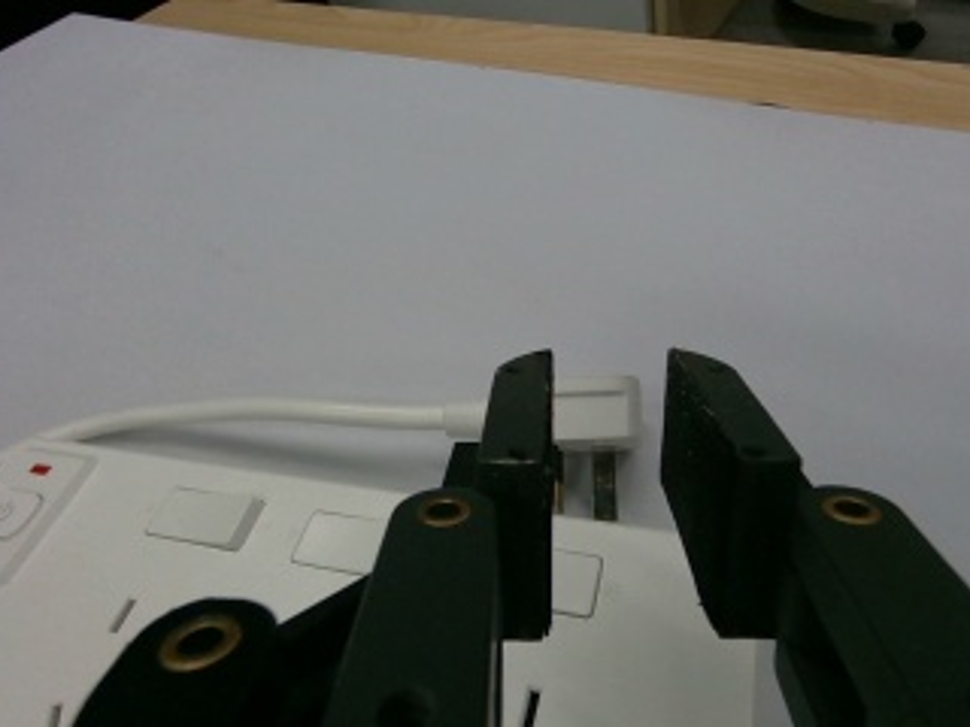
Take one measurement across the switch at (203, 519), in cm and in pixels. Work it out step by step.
Actual size: about 1.4 cm
Endpoints: (199, 544), (209, 491)
Apparent size = sqrt((209 - 199)^2 + (544 - 491)^2) = 54 px
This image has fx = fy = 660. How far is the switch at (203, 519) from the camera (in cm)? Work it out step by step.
Distance from the camera = focal length * actual size / apparent size = 660 * 1.4 / 54 = 17.1 cm
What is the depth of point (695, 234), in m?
0.249
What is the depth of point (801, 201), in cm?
25.2
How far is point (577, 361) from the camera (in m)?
0.217
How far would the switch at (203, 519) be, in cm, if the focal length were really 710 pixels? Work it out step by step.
Distance from the camera = focal length * actual size / apparent size = 710 * 1.4 / 54 = 18.4 cm
